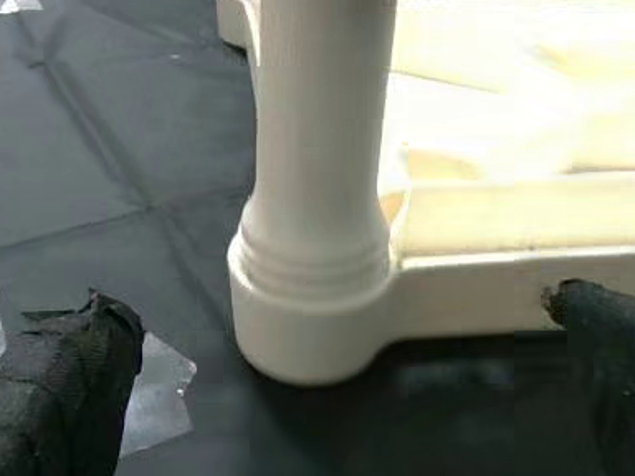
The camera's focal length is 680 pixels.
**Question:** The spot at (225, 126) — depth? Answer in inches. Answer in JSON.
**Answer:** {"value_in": 14.9}

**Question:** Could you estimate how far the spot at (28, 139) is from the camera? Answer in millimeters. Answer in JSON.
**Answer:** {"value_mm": 356}

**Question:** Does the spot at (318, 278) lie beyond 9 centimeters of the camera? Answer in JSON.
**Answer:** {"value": true}

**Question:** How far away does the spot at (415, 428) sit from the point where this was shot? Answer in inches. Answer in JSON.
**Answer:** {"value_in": 8.4}

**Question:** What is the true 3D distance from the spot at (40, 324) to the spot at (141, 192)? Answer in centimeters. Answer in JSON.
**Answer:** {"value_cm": 24.4}

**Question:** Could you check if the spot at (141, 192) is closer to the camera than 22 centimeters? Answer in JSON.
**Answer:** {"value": false}

